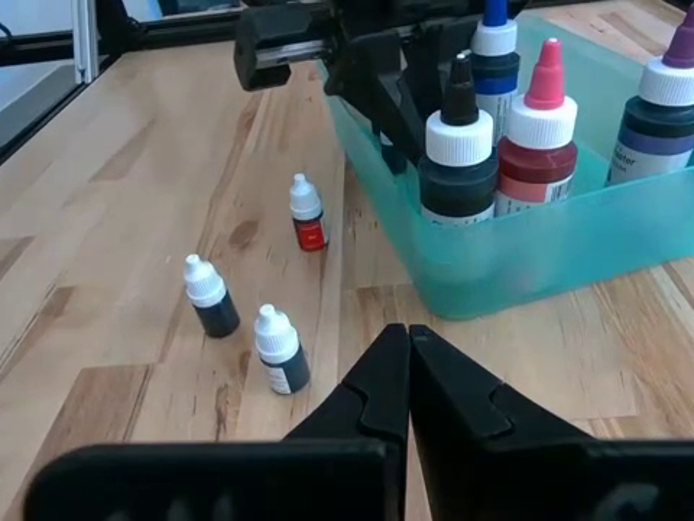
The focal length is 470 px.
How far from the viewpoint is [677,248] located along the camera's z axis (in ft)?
0.788

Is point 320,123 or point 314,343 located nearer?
point 314,343

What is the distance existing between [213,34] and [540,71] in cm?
58.2

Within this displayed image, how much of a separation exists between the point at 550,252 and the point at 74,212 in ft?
1.102

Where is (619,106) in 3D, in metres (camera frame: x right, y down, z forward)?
(0.174, -0.098, 0.292)

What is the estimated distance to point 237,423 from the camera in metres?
0.211

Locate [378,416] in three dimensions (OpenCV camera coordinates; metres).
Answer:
(0.004, 0.021, 0.063)

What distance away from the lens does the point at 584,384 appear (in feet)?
0.660

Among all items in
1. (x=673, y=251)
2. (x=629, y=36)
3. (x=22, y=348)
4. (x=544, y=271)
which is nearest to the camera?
(x=544, y=271)

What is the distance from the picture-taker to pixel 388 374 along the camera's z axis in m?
0.077

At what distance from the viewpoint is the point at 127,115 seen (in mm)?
493

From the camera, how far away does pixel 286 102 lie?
470mm

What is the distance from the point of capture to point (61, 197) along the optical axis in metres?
0.382

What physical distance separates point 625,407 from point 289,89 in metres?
0.425

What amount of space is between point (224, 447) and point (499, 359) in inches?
7.89

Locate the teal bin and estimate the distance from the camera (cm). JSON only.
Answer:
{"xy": [561, 204], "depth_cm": 18.9}

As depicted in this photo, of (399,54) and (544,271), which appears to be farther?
(399,54)

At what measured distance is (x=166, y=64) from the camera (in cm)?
60.1
